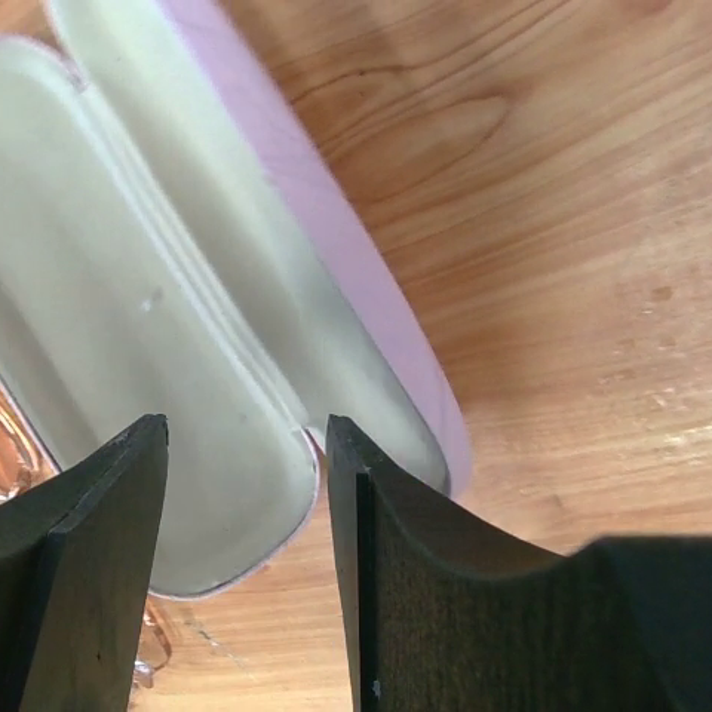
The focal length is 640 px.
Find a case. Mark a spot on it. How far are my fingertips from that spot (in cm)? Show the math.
Where the fingertips would meet: pixel (244, 436), depth: about 14.9 cm
Case: pixel (147, 255), depth: about 17.5 cm
Forward = object depth - fingertip depth = 17.5 - 14.9 = 2.6 cm
Right of the fingertips: about -2.8 cm
Down from the fingertips: about -4.6 cm
Total distance = sqrt(forward^2 + right^2 + down^2) = sqrt(2.6^2 + (-2.8)^2 + (-4.6)^2) = 6.0 cm
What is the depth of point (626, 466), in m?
0.152
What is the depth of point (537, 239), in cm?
14.6
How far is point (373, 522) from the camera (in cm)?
8.8
